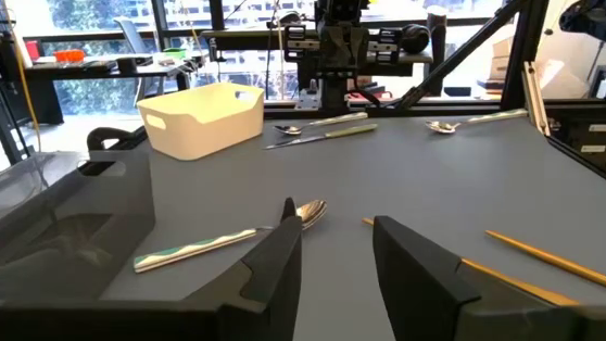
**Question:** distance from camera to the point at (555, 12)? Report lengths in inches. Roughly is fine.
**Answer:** About 108 in.

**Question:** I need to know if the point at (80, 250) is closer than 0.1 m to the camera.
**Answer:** nope

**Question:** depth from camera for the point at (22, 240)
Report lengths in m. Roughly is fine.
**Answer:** Maybe 0.38 m.

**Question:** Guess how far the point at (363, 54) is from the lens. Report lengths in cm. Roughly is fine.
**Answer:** The depth is 53 cm.

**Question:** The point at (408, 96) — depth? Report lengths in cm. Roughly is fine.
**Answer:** The depth is 72 cm.

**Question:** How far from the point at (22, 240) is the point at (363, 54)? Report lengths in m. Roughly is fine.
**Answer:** Around 0.49 m.

